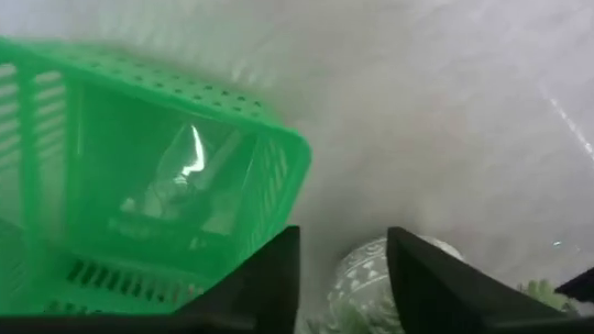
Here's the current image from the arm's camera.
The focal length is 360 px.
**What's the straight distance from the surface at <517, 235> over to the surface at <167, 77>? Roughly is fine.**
My estimate is 24 cm.

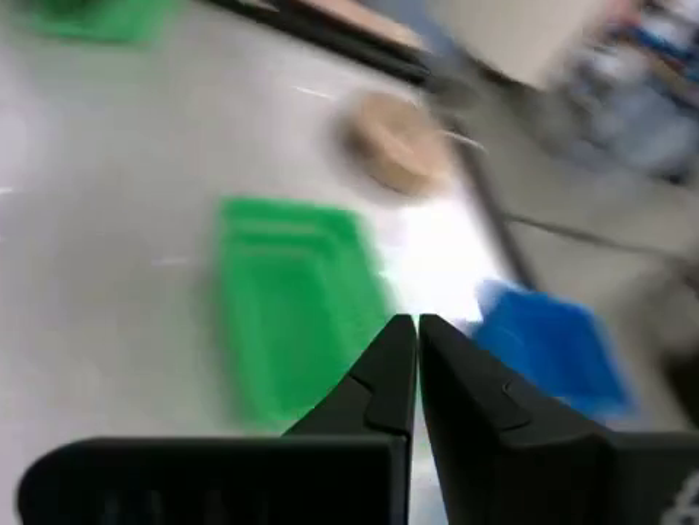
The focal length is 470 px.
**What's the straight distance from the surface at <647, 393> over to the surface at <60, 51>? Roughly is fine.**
My estimate is 258 cm.

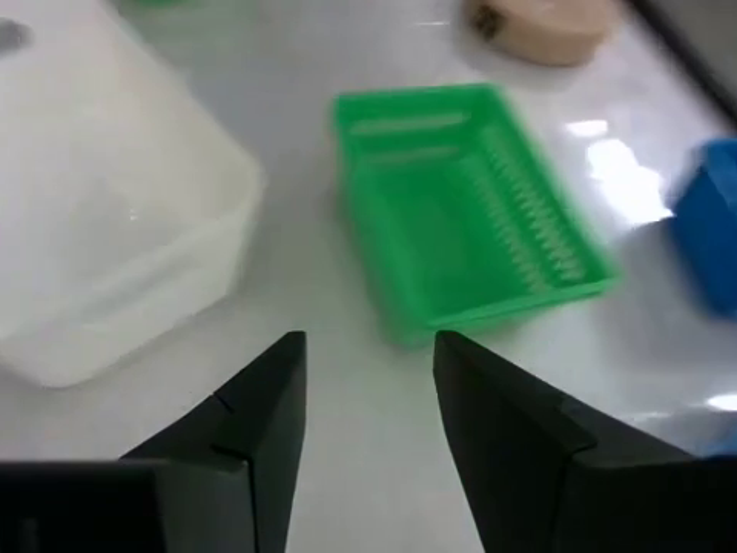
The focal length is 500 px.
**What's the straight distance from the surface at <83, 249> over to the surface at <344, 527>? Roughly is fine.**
My estimate is 20 cm.

